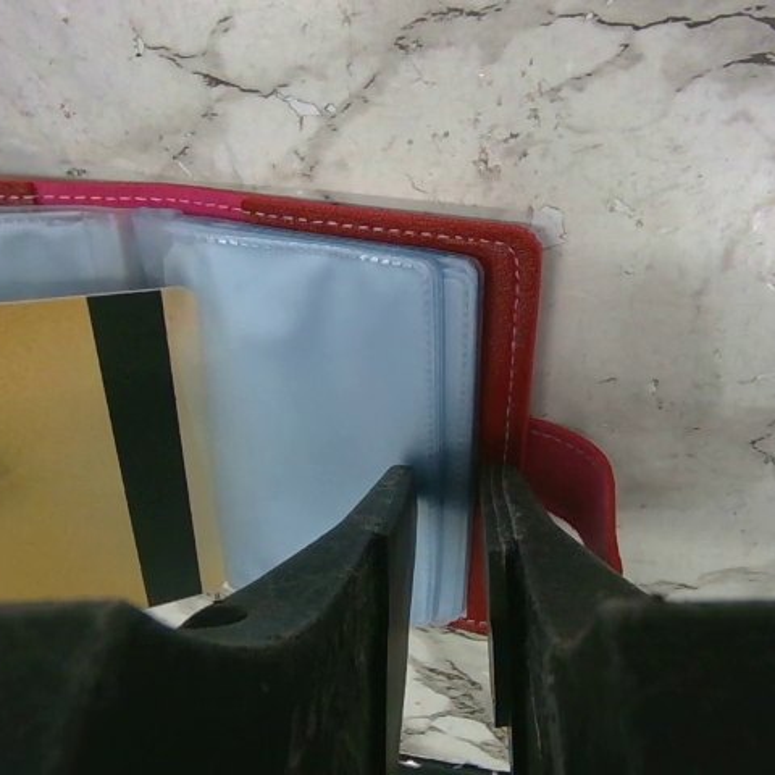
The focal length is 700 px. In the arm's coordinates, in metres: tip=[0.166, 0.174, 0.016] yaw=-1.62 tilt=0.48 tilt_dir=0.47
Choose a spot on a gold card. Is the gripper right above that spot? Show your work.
Gold card: pixel (4, 436)
Going straight down, the gripper lands at: (451, 478)
Error right in the image ~ -0.082 m
Error up in the image ~ 0.015 m
Image right, in the arm's axes = (cos(yaw), sin(yaw)) = (cos(-1.62), sin(-1.62)) = (-0.049, -0.999)
Image up, in the arm's axes = (-sin(yaw), cos(yaw)) = (0.999, -0.049)
Move = error right * image right + error up * image up = -0.082 * (-0.049, -0.999) + 0.015 * (0.999, -0.049) = (0.019, 0.081) m
Target = tip + move = (0.166, 0.174) + (0.019, 0.081) = (0.185, 0.255) m
Length of the move = sqrt(0.019**2 + 0.081**2) = 0.083 m
Lined up (within 0.02 m)? 0.083 >= 0.02, so no
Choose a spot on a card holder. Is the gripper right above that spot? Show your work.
Card holder: pixel (512, 323)
Going straight down, the gripper lands at: (451, 478)
Error right in the image ~ 0.012 m
Error up in the image ~ 0.035 m
Image right, in the arm's axes = (cos(yaw), sin(yaw)) = (cos(-1.62), sin(-1.62)) = (-0.049, -0.999)
Image up, in the arm's axes = (-sin(yaw), cos(yaw)) = (0.999, -0.049)
Move = error right * image right + error up * image up = 0.012 * (-0.049, -0.999) + 0.035 * (0.999, -0.049) = (0.034, -0.014) m
Target = tip + move = (0.166, 0.174) + (0.034, -0.014) = (0.200, 0.160) m
Length of the move = sqrt(0.034**2 + (-0.014)**2) = 0.037 m
Lined up (within 0.02 m)? 0.037 >= 0.02, so no
